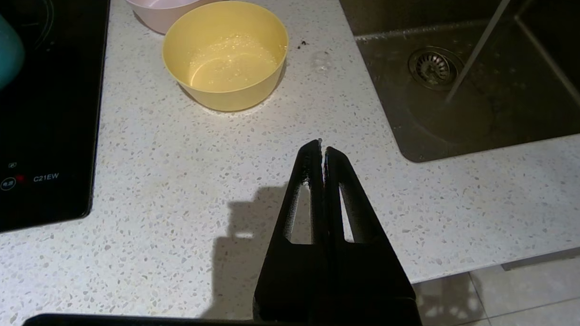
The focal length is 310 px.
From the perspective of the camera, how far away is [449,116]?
0.576 meters

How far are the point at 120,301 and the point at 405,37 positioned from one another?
2.255 feet

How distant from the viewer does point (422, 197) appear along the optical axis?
276 millimetres

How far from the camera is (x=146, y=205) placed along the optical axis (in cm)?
27.0

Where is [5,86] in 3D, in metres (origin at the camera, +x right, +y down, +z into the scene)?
(-0.292, -0.079, 0.312)

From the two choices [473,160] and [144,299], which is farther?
[473,160]

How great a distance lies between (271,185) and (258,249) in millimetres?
57

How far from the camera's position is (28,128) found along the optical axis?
0.972 feet

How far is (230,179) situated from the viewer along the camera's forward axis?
281 mm

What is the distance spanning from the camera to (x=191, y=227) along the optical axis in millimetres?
261

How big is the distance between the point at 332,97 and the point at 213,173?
14.6 centimetres

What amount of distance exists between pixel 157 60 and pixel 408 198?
0.301 meters

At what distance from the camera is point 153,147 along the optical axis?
0.295 meters

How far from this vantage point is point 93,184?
0.279 metres

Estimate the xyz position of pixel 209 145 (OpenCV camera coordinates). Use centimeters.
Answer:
(-7.8, -1.6, 29.5)

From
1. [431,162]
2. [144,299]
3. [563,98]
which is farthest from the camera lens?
[563,98]

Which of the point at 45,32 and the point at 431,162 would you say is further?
the point at 45,32
